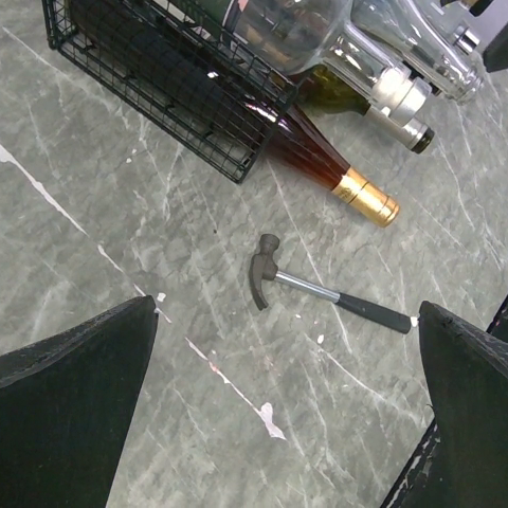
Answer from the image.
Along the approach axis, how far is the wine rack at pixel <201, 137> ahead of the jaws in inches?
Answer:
10.2 inches.
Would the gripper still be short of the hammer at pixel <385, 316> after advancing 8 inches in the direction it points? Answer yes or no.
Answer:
No.
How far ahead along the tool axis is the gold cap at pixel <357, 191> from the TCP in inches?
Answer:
9.0 inches.
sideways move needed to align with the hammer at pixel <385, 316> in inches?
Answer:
Right by 3.2 inches.
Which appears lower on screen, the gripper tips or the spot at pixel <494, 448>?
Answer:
The spot at pixel <494, 448>.
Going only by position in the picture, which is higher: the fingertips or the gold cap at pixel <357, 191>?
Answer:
The gold cap at pixel <357, 191>.
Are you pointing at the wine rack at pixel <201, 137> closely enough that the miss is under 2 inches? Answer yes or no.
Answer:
No.
